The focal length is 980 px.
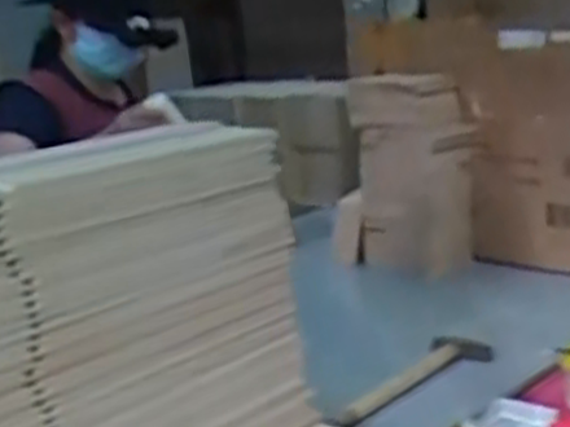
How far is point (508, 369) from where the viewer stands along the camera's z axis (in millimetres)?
1131

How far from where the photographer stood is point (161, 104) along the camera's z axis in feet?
4.878

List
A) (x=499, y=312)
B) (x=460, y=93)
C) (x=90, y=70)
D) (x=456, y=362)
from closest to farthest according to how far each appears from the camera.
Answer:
(x=456, y=362), (x=499, y=312), (x=460, y=93), (x=90, y=70)

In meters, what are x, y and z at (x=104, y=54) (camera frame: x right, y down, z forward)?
(-0.346, -0.305, 1.909)

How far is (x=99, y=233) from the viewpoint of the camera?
0.721m

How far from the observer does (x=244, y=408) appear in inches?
33.96

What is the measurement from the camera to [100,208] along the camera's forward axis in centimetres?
71.4

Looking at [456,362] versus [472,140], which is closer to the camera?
[456,362]

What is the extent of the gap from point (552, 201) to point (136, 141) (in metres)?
0.760

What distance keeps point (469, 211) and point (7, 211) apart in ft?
3.143

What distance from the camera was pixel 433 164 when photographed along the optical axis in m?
1.483

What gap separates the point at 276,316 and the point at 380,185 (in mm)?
632

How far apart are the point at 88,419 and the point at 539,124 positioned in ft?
3.054

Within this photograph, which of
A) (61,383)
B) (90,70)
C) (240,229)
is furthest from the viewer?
(90,70)

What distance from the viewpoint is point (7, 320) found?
0.675m

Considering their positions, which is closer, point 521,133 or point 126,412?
point 126,412

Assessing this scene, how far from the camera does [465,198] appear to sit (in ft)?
4.884

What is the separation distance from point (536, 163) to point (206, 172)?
30.36 inches

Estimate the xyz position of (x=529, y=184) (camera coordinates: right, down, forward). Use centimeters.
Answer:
(36.9, -4.4, 146.0)

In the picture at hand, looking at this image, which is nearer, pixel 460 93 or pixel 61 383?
pixel 61 383

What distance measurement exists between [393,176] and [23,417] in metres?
0.886

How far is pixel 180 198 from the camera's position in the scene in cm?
78.8

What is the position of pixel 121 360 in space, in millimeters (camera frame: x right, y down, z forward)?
(-125, 113, 754)
